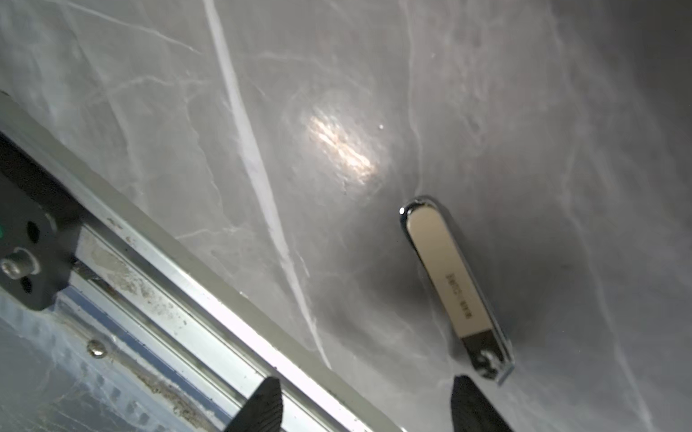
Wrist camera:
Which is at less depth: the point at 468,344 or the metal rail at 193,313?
point at 468,344
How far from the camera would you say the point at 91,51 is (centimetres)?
10.0
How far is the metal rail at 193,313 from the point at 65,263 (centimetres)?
6.3
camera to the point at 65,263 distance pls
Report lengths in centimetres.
13.8
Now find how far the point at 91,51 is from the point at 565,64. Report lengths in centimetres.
13.5
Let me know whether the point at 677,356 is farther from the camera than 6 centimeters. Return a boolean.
True
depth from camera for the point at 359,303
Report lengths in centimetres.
10.4
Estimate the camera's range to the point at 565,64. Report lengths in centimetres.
6.6
